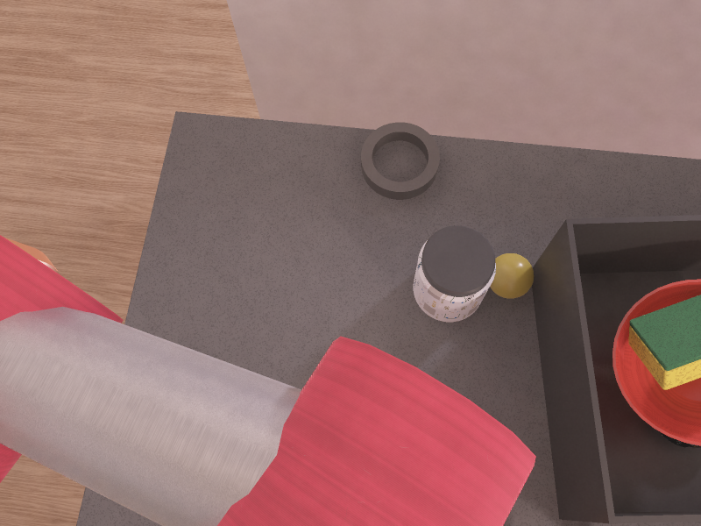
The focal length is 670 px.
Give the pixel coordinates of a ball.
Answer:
[512,276]

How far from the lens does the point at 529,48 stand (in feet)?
3.994

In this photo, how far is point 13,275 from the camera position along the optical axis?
0.345m

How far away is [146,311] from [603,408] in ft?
1.903

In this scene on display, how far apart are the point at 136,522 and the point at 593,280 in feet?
2.070

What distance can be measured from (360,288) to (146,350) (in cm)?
55.6

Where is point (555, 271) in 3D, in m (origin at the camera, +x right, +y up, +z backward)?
(0.230, -0.009, -0.751)

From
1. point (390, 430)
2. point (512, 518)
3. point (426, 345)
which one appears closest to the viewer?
point (390, 430)

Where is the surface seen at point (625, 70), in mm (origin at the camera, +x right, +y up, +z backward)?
(509, 357, -1243)

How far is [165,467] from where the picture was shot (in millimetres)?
282

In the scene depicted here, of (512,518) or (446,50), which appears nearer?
(512,518)

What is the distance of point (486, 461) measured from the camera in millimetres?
253

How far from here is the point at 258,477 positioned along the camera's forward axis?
0.876ft

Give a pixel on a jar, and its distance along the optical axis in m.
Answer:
(454,273), 0.748 m

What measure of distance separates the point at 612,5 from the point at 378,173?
530 millimetres

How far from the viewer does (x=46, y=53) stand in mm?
1972

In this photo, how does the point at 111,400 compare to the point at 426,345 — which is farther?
the point at 426,345

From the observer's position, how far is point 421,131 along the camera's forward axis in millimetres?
914

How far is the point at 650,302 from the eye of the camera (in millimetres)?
740
